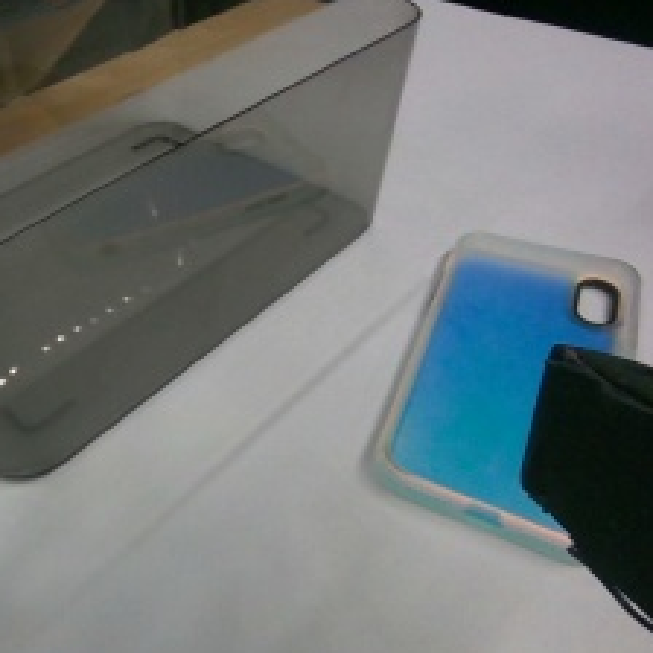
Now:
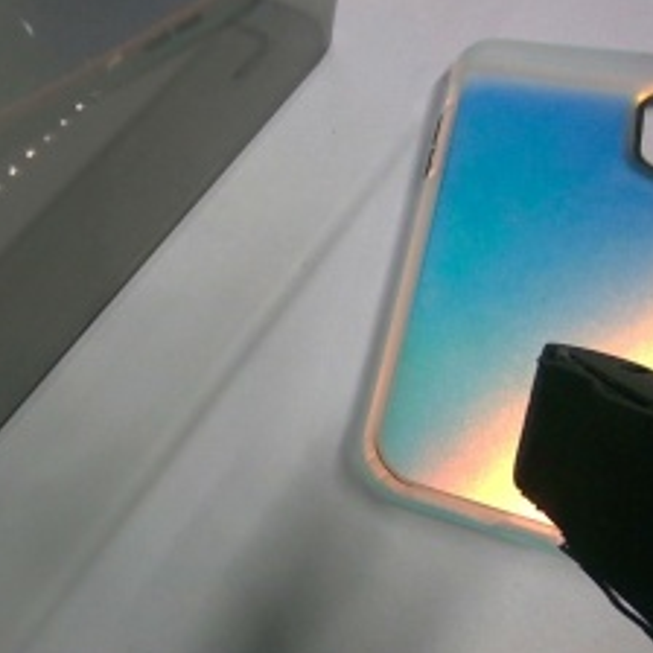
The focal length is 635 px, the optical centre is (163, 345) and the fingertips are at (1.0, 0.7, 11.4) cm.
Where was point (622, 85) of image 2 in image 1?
[566, 271]
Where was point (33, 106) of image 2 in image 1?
[164, 234]
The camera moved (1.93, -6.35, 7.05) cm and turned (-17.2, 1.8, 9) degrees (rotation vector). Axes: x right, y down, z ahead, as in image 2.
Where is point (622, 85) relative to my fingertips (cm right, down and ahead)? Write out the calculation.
Same point in image 1: (566, 271)
Lens distortion: small
Without the rotation = (566, 271) rotated by (17.2, -1.8, -9) degrees = (544, 0)
Parallax in y = 0 − 85 = -85 px
Pixels from centre = 0 − 345 = -345 px
Depth = (focal length × move down − pixels from centre × move ahead) ÷ parallax = (635 × (-6.35) − (-345) × 7.05) ÷ (-85) = (-4032.25 − (-2432.25)) ÷ (-85) = -1600 ÷ (-85) = 18.8 cm
Right of the camera ≈ 13.7 cm
Down from the camera ≈ -7.8 cm
Offset = (right, down, depth) − fingertips = (13.7, -7.8, 18.8) − (1.0, 0.7, 11.4) = (12.7, -8.5, 7.4) cm
Would closing now pinch that exact spot? no
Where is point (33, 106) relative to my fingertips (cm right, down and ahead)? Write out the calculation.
Same point in image 1: (164, 234)
Lens distortion: small
Without the rotation = (164, 234) rotated by (17.2, -1.8, -9) degrees = (108, 24)
Parallax in y = 24 − 106 = -82 px
Pixels from centre = 24 − 345 = -321 px
Depth = (focal length × move down − pixels from centre × move ahead) ÷ parallax = (635 × (-6.35) − (-321) × 7.05) ÷ (-82) = (-4032.25 − (-2263.05)) ÷ (-82) = -1769.2 ÷ (-82) = 21.6 cm
Right of the camera = (x − centre x) × depth ÷ focal length = (33 − 163) × 21.6 ÷ 635 = -4.4 cm
Down from the camera = (y − centre y) × depth ÷ focal length = (106 − 345) × 21.6 ÷ 635 = -8.1 cm
Offset = (right, down, depth) − fingertips = (-4.4, -8.1, 21.6) − (1.0, 0.7, 11.4) = (-5.4, -8.8, 10.2) cm
Would closing now pinch that exact spot? no
